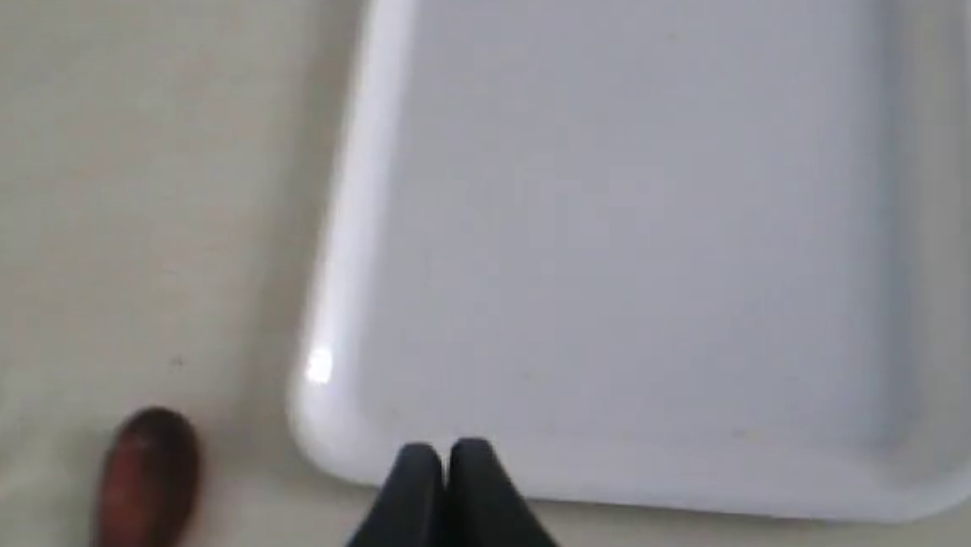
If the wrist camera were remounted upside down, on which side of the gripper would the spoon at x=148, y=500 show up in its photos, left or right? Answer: Right
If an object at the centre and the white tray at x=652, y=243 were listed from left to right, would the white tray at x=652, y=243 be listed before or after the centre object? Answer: After
